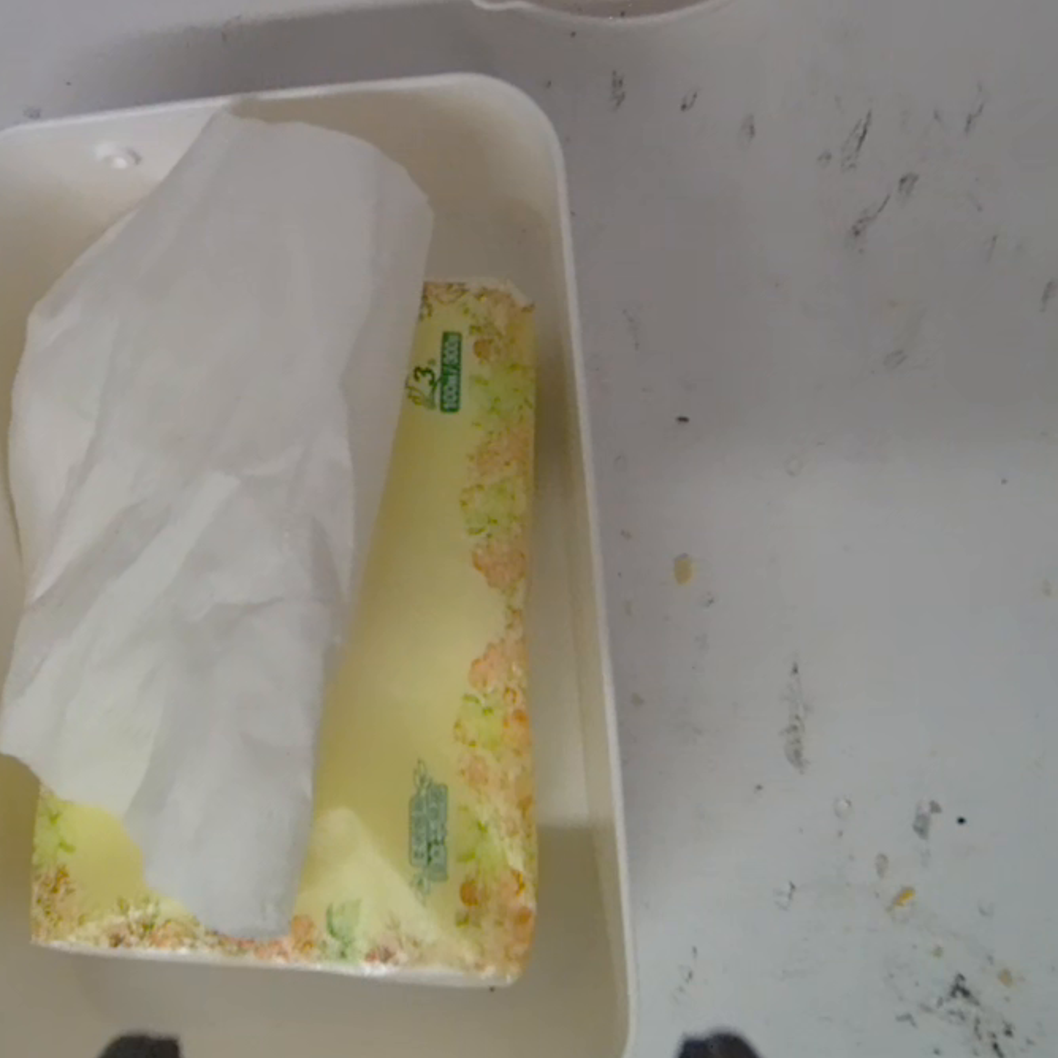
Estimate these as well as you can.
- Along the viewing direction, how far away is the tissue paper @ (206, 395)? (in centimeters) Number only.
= 19.1
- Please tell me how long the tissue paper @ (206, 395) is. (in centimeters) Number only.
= 12.3
